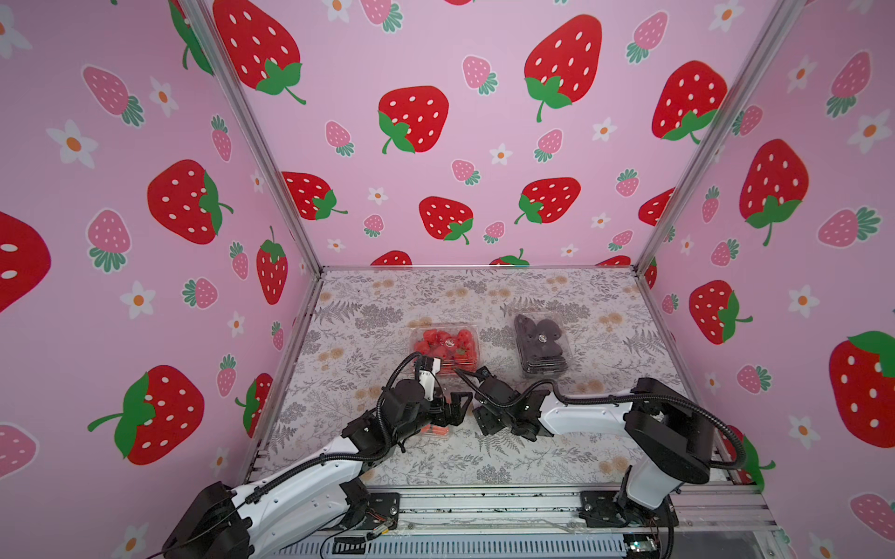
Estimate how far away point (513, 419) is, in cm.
68.4
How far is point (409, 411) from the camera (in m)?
0.62
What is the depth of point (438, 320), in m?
1.10
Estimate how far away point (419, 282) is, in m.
1.21
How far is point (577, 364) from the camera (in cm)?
99.3
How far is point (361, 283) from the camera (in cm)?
119.8
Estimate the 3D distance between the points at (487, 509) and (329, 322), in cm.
70.8
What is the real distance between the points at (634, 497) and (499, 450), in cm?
31.0
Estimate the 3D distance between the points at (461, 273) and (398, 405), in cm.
70.4
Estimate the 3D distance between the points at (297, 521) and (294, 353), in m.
0.60
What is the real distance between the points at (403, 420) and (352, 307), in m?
0.60
